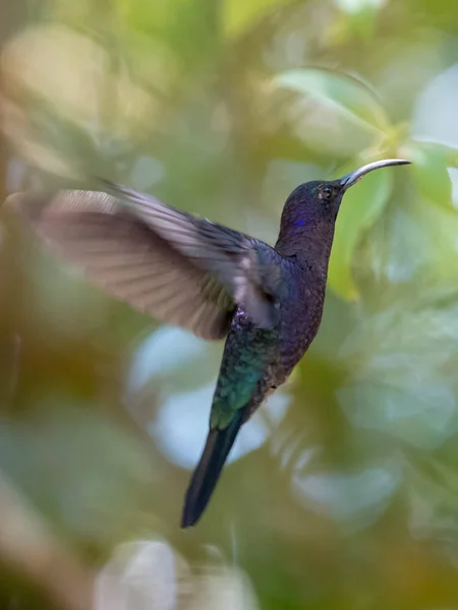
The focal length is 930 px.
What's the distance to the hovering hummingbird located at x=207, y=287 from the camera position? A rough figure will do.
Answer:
32 cm
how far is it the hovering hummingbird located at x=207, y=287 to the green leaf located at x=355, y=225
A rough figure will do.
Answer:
6 cm
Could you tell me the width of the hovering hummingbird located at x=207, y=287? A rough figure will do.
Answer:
11 cm
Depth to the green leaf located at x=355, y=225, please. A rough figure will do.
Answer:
33 cm
